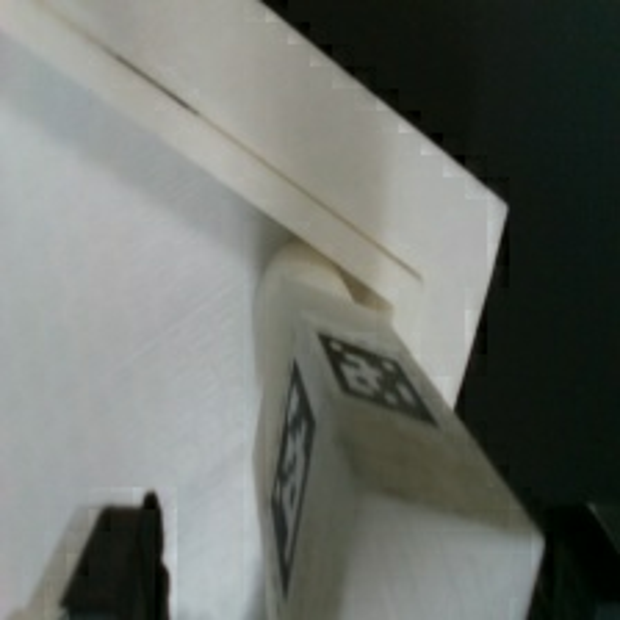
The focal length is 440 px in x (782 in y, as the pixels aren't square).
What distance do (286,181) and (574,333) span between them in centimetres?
12.5

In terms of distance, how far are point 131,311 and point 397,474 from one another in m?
0.11

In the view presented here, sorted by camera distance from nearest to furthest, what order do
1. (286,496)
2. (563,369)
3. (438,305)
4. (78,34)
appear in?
(286,496) → (78,34) → (438,305) → (563,369)

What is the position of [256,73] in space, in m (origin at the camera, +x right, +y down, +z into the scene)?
(-0.015, -0.033, 0.112)

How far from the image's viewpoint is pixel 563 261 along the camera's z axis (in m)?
0.17

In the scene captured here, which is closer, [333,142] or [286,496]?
[286,496]

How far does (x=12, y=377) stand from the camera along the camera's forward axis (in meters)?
0.14

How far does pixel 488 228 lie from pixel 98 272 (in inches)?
4.71

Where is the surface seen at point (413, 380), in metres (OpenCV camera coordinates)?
(0.022, 0.009, 0.096)

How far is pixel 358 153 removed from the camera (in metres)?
0.12

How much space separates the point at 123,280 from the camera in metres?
0.14

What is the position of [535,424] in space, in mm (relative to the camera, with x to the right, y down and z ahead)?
(89, 27, 176)

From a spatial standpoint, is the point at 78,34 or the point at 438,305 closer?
the point at 78,34

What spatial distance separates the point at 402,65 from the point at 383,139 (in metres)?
0.03

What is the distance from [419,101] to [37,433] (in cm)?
14.0

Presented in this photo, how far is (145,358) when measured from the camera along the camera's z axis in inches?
5.69

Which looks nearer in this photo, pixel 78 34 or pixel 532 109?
pixel 78 34

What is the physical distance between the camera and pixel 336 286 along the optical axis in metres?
0.13

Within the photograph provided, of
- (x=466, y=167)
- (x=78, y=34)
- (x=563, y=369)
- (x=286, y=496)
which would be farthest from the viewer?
(x=563, y=369)

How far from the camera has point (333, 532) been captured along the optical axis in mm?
59

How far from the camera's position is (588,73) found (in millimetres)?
155

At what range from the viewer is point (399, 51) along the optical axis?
0.471 ft

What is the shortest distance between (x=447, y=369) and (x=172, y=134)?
0.288ft
